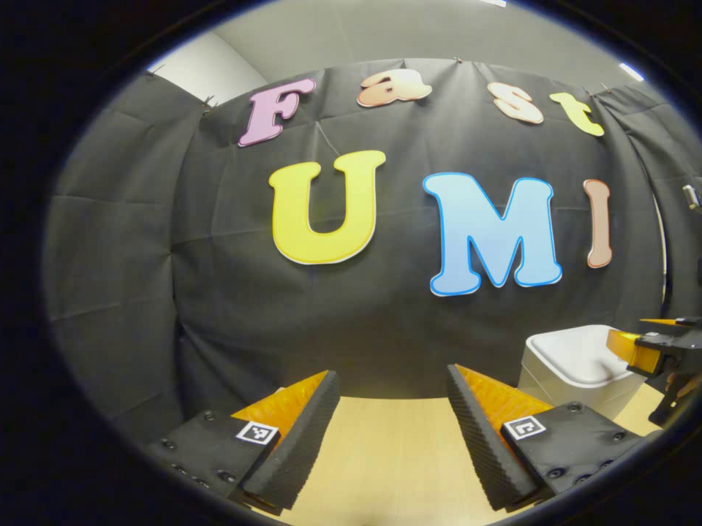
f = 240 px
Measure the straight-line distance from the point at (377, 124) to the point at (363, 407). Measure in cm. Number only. 97.7
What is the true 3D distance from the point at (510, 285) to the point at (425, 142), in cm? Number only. 50.7
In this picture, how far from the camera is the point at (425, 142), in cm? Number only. 55.9
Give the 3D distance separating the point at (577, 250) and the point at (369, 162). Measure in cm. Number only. 67.4
